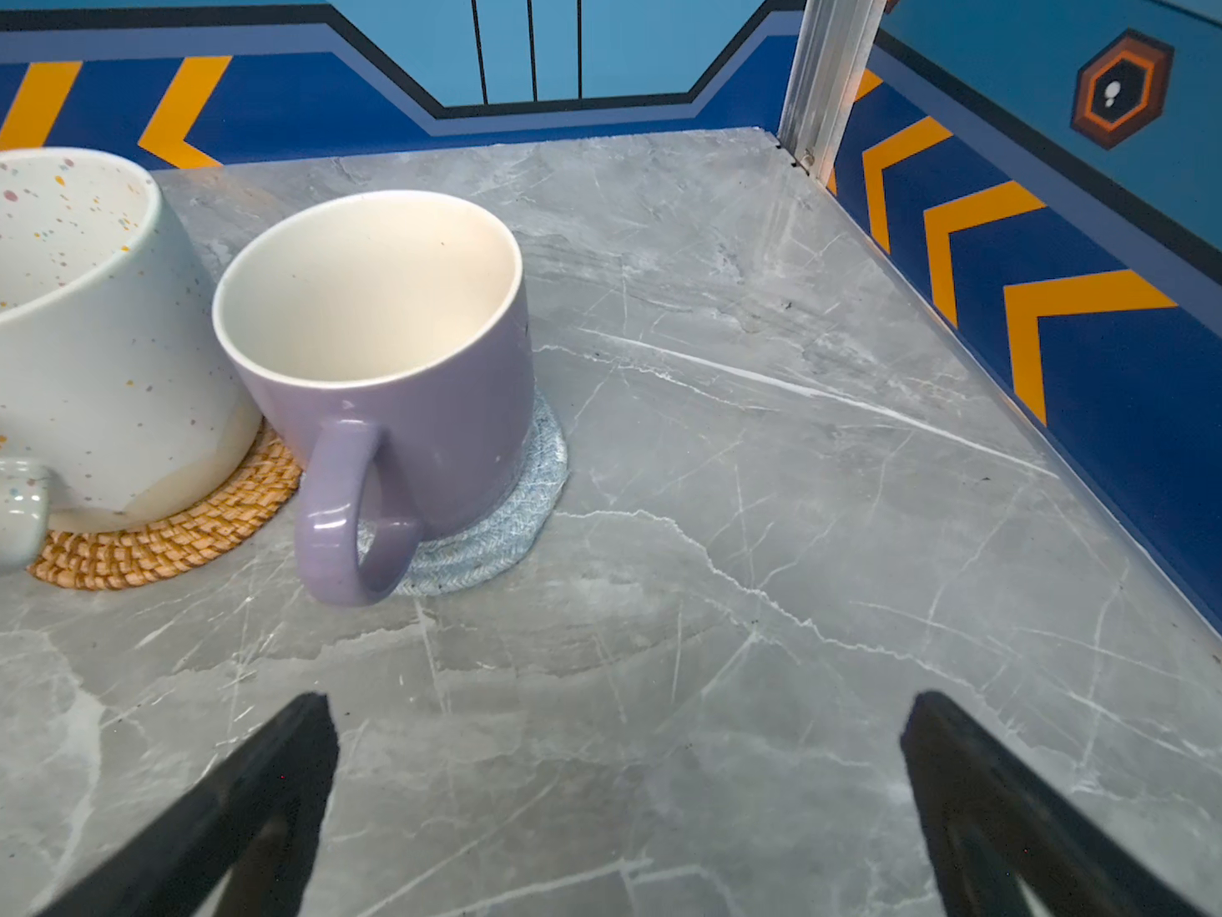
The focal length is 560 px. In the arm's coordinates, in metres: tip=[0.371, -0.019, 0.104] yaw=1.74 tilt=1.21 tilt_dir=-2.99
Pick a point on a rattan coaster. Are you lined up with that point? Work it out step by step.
Rattan coaster: at (115, 559)
Going straight down, the gripper lands at: (607, 817)
Offset right in the image ~ -0.175 m
Offset up in the image ~ 0.070 m
Image right, in the arm's axes = (cos(yaw), sin(yaw)) = (cos(1.74), sin(1.74)) = (-0.168, 0.986)
Image up, in the arm's axes = (-sin(yaw), cos(yaw)) = (-0.986, -0.168)
Move = offset right * image right + offset up * image up = -0.175 * (-0.168, 0.986) + 0.070 * (-0.986, -0.168) = (-0.040, -0.184) m
Target = tip + move = (0.371, -0.019) + (-0.040, -0.184) = (0.331, -0.203) m
Distance to move = sqrt((-0.040)**2 + (-0.184)**2) = 0.188 m
Lined up (within 0.02 m)? 0.188 >= 0.02, so no
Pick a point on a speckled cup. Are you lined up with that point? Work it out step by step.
Speckled cup: at (37, 362)
Going straight down, the gripper lands at: (607, 817)
Offset right in the image ~ -0.151 m
Offset up in the image ~ 0.081 m
Image right, in the arm's axes = (cos(yaw), sin(yaw)) = (cos(1.74), sin(1.74)) = (-0.168, 0.986)
Image up, in the arm's axes = (-sin(yaw), cos(yaw)) = (-0.986, -0.168)
Move = offset right * image right + offset up * image up = -0.151 * (-0.168, 0.986) + 0.081 * (-0.986, -0.168) = (-0.054, -0.162) m
Target = tip + move = (0.371, -0.019) + (-0.054, -0.162) = (0.317, -0.181) m
Distance to move = sqrt((-0.054)**2 + (-0.162)**2) = 0.171 m
Lined up (within 0.02 m)? 0.171 >= 0.02, so no
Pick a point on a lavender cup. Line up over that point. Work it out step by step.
Lavender cup: at (371, 320)
Going straight down, the gripper lands at: (607, 817)
Offset right in the image ~ -0.090 m
Offset up in the image ~ 0.134 m
Image right, in the arm's axes = (cos(yaw), sin(yaw)) = (cos(1.74), sin(1.74)) = (-0.168, 0.986)
Image up, in the arm's axes = (-sin(yaw), cos(yaw)) = (-0.986, -0.168)
Move = offset right * image right + offset up * image up = -0.090 * (-0.168, 0.986) + 0.134 * (-0.986, -0.168) = (-0.117, -0.111) m
Target = tip + move = (0.371, -0.019) + (-0.117, -0.111) = (0.254, -0.130) m
Distance to move = sqrt((-0.117)**2 + (-0.111)**2) = 0.161 m
Lined up already (within 0.02 m)? 0.161 >= 0.02, so no
